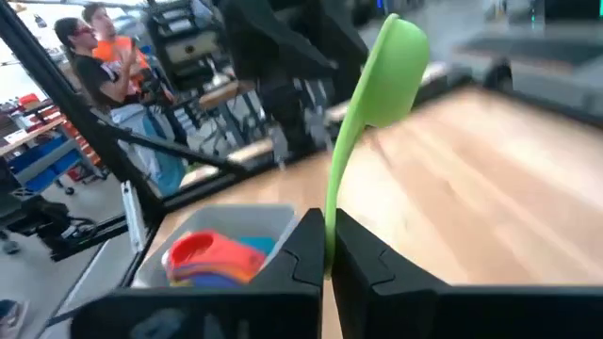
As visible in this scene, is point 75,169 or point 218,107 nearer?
point 218,107

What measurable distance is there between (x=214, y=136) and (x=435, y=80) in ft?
9.610

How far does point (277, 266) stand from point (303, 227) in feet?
0.072

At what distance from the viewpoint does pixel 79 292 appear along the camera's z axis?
7.297ft

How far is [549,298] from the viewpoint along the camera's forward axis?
3.5 centimetres

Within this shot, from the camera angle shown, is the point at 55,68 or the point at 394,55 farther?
the point at 55,68

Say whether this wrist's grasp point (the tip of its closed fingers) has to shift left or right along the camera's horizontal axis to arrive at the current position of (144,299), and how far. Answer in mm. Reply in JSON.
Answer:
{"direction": "left", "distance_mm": 28}

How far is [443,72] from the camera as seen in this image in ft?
2.284

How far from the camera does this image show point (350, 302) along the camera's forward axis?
7.3 centimetres

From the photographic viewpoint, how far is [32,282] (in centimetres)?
263.8

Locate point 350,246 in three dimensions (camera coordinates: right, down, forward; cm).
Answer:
(1.2, 1.9, 7.4)

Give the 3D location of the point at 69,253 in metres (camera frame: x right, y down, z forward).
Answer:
(-0.530, 0.198, 0.700)

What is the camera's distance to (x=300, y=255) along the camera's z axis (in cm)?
6.9

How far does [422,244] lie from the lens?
349 mm

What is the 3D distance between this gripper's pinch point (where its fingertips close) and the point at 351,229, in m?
0.026

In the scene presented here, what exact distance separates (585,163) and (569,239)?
4.94 inches

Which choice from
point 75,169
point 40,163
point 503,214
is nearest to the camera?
point 503,214

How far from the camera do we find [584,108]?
16.05 inches

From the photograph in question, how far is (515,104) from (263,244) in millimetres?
473

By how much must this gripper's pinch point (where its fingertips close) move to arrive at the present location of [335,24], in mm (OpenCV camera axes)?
(14, -117, 100)

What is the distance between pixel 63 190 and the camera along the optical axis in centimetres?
391.5

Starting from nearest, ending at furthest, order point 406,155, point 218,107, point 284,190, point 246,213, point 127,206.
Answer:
1. point 246,213
2. point 406,155
3. point 284,190
4. point 127,206
5. point 218,107

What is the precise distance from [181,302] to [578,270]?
1.146 ft

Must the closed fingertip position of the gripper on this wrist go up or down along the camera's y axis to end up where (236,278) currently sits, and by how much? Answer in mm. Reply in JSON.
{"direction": "down", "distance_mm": 101}

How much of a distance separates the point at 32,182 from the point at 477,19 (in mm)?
5493

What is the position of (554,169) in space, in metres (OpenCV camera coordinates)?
(0.304, 0.002, 0.363)

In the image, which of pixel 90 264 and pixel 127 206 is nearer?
pixel 127 206
